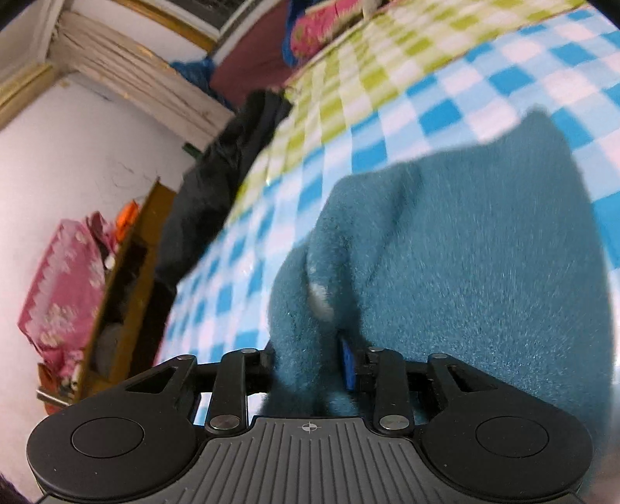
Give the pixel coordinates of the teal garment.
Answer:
(484, 271)

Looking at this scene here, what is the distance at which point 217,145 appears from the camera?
784 mm

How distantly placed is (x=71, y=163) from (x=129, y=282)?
3.764 feet

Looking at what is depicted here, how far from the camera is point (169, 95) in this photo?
1.663 meters

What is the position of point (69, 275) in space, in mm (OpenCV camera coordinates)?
(-1241, 39, 1101)

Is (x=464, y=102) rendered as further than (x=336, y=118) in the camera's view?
No

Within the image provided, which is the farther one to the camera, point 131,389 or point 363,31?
point 363,31

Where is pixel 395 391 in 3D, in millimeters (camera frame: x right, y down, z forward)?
(22, 32, 69)

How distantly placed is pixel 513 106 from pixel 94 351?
1.344 meters

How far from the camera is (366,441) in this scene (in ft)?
0.169

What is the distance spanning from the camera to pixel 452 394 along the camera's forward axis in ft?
0.210

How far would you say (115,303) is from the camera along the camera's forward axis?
3.295 feet

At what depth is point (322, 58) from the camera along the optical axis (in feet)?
2.640

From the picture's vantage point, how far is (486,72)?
0.815 feet

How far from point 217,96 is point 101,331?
5.879 feet

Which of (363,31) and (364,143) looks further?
(363,31)

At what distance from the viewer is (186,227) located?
0.689 m

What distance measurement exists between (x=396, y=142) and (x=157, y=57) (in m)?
2.251
